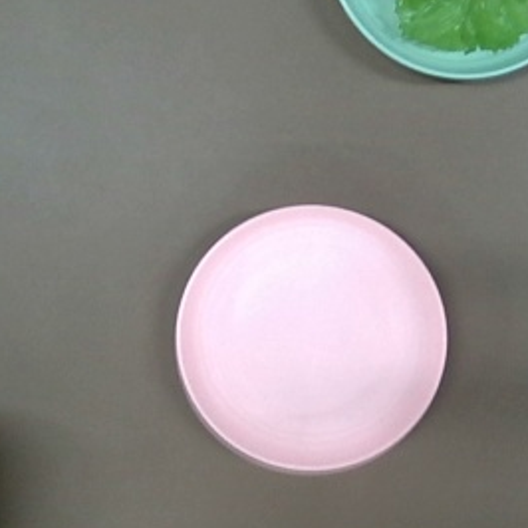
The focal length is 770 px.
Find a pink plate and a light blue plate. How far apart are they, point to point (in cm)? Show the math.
Pink plate: at (308, 334), depth: about 57.4 cm
Light blue plate: at (366, 0), depth: about 51.9 cm
Gap across the image: about 22.9 cm
Depth gap = 57.4 - 51.9 = 5.5 cm
Straight-line distance = sqrt(gap across the image^2 + depth gap^2) = sqrt(22.9^2 + 5.5^2) = 23.6 cm
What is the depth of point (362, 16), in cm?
51.7
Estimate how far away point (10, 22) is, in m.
0.528
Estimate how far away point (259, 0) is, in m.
0.531
